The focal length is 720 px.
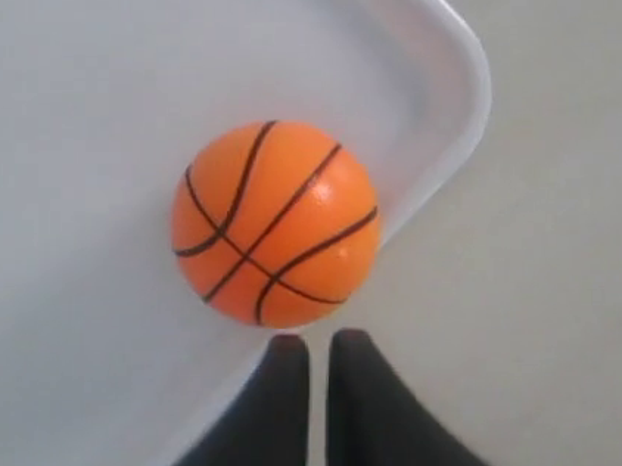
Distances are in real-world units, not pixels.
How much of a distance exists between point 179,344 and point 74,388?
3.8cm

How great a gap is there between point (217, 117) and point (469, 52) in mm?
82

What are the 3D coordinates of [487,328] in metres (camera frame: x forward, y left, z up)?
(0.246, -0.060, -0.032)

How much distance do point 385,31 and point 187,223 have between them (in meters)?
0.091

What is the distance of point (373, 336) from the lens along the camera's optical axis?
0.808 feet

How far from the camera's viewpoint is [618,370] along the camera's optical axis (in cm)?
25.0

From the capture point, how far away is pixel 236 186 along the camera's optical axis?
0.589 ft

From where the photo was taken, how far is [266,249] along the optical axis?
177mm

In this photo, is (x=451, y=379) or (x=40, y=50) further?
(x=451, y=379)

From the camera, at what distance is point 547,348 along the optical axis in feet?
0.814

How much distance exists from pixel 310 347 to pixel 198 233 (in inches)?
3.13

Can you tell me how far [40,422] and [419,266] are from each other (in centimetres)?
13.8

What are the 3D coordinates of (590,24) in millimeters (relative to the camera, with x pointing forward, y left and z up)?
(228, -88, 66)

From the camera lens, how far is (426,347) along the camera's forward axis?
9.73 inches

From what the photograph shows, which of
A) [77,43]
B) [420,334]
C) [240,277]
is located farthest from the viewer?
[420,334]

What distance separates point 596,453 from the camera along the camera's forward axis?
0.839 ft

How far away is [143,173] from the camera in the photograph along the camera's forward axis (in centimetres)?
23.2

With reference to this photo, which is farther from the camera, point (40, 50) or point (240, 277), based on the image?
point (40, 50)

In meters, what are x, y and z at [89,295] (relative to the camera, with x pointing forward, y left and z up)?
(0.239, 0.073, -0.020)

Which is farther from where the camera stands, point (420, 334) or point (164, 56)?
point (420, 334)

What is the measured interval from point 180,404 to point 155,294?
0.039 meters

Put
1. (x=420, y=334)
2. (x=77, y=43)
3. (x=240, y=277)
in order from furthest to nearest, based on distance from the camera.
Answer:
1. (x=420, y=334)
2. (x=77, y=43)
3. (x=240, y=277)

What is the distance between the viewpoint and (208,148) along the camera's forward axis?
19.3 cm
